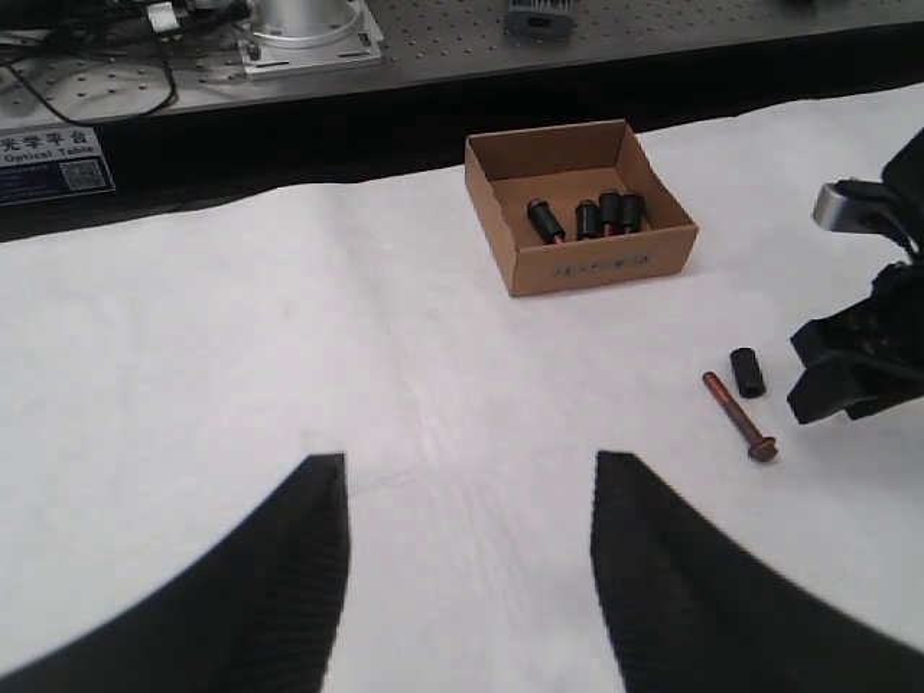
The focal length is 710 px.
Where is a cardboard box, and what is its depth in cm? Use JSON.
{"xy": [566, 165], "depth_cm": 67.2}
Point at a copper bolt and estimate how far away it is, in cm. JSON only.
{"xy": [761, 448], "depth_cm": 48.3}
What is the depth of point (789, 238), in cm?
63.9
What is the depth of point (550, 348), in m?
0.547
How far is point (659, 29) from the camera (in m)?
0.749
